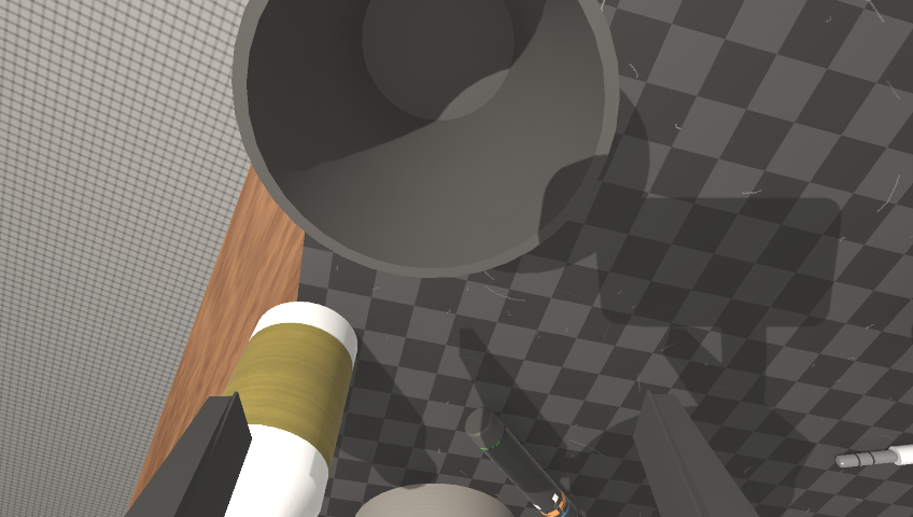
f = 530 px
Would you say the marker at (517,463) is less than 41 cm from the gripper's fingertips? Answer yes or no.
yes
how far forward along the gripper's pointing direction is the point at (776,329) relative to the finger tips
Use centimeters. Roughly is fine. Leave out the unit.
12
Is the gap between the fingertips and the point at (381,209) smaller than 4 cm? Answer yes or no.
no
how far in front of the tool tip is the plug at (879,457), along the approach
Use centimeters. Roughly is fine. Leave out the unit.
11
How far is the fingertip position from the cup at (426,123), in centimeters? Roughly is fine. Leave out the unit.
11
